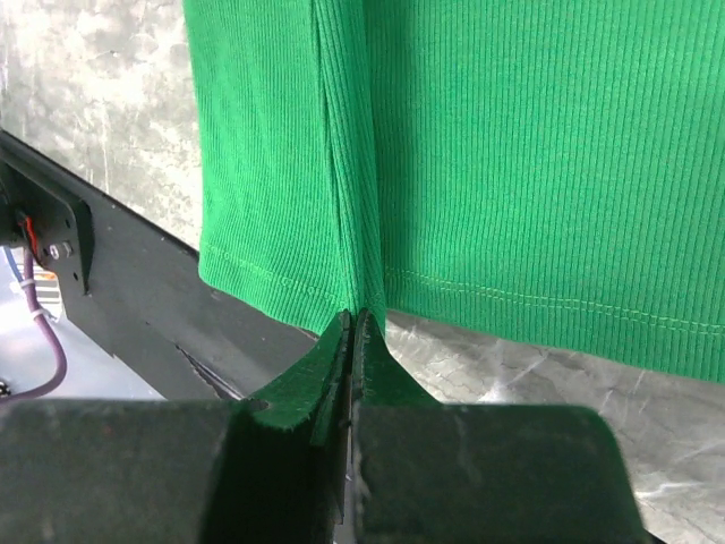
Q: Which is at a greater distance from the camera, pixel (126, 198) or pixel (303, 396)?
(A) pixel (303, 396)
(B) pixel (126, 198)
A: (B)
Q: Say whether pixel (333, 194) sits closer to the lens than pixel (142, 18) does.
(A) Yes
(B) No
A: (A)
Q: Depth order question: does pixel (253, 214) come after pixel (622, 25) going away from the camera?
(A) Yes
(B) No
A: (A)
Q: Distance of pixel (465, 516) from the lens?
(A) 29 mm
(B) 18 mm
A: (A)
